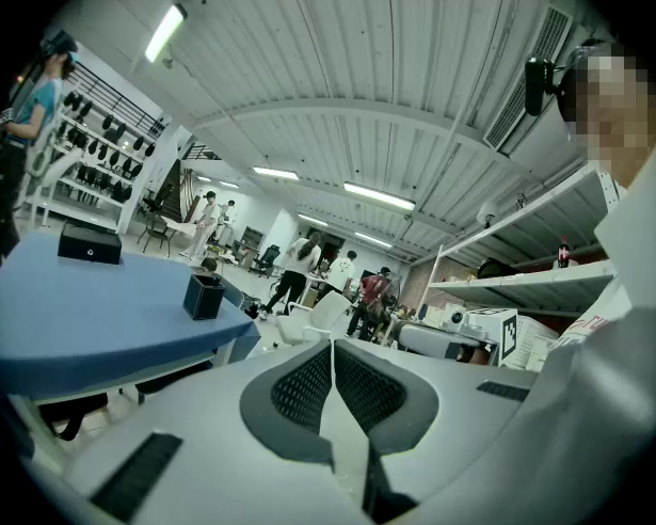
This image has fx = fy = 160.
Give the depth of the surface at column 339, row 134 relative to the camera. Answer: Approximately 196 centimeters
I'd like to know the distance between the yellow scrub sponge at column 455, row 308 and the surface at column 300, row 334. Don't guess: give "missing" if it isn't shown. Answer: missing
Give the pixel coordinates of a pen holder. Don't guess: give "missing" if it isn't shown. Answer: column 204, row 296
